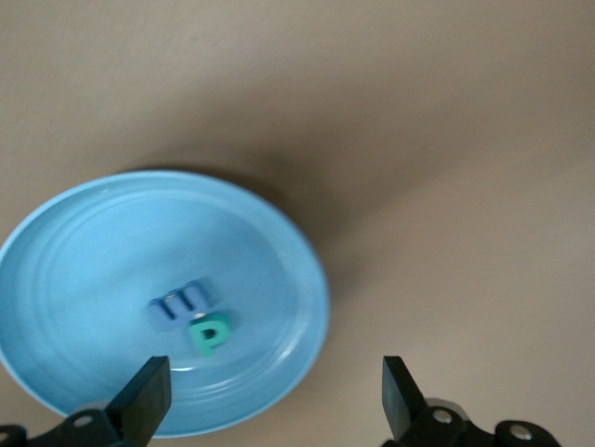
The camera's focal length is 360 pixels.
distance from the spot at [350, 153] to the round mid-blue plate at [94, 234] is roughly 16.1 centimetres
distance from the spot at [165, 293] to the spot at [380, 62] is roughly 19.5 centimetres
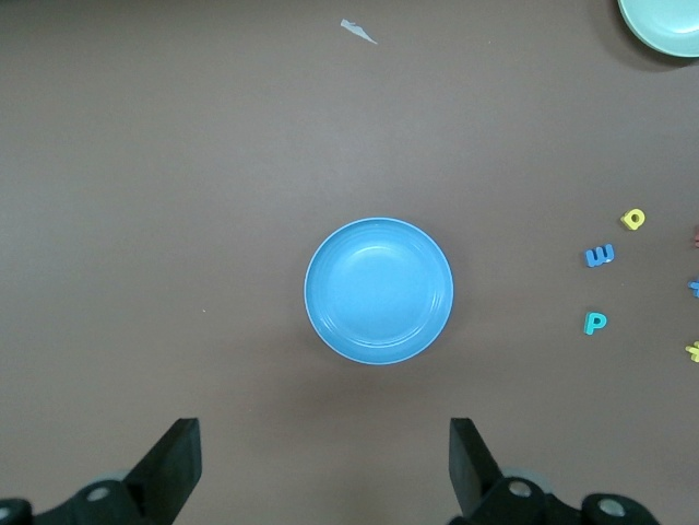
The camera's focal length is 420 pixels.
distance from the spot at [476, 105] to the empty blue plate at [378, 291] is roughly 27.9 centimetres
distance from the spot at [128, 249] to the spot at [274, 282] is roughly 20.8 centimetres
